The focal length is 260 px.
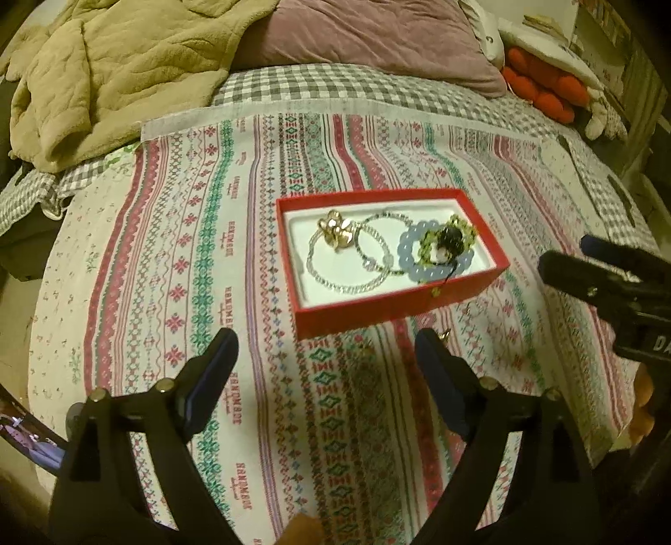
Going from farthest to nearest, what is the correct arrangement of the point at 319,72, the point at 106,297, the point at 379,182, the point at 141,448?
the point at 319,72, the point at 379,182, the point at 106,297, the point at 141,448

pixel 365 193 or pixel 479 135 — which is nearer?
pixel 365 193

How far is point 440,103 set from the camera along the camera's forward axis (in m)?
0.369

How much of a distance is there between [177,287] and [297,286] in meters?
0.111

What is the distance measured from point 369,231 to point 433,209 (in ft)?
0.223

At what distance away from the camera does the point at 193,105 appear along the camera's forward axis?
283mm

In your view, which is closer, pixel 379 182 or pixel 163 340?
pixel 163 340

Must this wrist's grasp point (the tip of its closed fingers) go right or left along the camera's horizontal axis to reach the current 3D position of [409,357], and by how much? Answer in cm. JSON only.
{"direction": "right", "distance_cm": 6.5}

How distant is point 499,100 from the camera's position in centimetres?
50.8

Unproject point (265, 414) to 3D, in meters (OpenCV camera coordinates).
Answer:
(-0.040, 0.103, 0.153)

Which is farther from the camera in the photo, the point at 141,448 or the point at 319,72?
the point at 319,72

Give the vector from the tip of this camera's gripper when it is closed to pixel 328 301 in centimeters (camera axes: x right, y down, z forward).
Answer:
(0.3, -1.1, 3.8)

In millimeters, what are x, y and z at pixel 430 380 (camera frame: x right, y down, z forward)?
(42, 45, 89)

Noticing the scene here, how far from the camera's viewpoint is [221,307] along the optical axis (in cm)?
19.2

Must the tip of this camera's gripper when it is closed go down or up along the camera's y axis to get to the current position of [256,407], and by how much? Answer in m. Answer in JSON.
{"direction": "down", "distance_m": 0.064}

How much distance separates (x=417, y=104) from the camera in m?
0.357

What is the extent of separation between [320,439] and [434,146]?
1.316ft

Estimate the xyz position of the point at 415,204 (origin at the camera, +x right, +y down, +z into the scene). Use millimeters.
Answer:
(80, -53, 212)

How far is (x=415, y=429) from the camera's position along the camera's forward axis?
15.0cm

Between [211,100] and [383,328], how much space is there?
1.288 ft

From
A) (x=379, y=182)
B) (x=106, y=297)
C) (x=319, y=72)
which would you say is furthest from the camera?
(x=319, y=72)

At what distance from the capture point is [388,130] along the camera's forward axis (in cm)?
32.7

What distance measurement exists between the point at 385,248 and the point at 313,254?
0.178 feet

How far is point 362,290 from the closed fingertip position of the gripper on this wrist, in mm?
55

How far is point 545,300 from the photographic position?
210 mm

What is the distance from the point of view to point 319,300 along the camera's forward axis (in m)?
0.169

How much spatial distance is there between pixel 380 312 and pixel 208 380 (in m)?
0.123
